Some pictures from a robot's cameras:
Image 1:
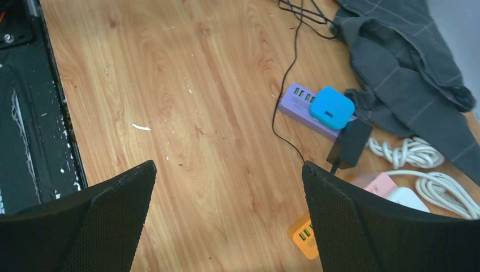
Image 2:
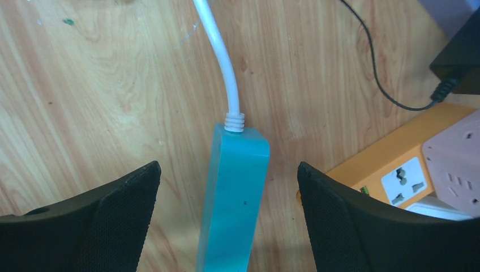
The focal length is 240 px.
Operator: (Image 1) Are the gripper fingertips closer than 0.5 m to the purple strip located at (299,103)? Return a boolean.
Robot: True
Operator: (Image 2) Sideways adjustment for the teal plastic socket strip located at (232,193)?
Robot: 0.003 m right.
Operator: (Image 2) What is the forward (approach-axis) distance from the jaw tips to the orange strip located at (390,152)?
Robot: Around 0.033 m.
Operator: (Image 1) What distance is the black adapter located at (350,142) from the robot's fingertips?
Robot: Around 0.275 m.
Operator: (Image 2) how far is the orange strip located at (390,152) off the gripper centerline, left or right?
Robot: 0.128 m right.
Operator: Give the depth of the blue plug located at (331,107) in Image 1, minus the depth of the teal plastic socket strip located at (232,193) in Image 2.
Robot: 0.251 m.
